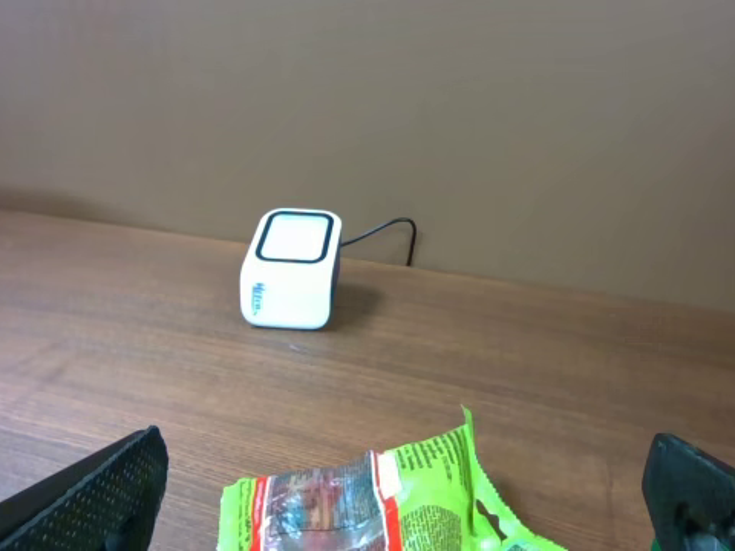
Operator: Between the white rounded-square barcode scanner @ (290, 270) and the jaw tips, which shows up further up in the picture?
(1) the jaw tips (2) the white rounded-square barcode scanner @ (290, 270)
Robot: 2
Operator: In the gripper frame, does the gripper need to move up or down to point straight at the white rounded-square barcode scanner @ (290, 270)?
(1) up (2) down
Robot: 2
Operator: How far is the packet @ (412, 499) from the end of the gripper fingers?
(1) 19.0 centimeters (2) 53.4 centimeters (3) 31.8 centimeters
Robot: 1
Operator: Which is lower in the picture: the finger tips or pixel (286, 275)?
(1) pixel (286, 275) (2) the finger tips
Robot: 2
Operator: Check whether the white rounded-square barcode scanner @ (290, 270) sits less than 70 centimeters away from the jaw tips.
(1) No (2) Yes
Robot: 2
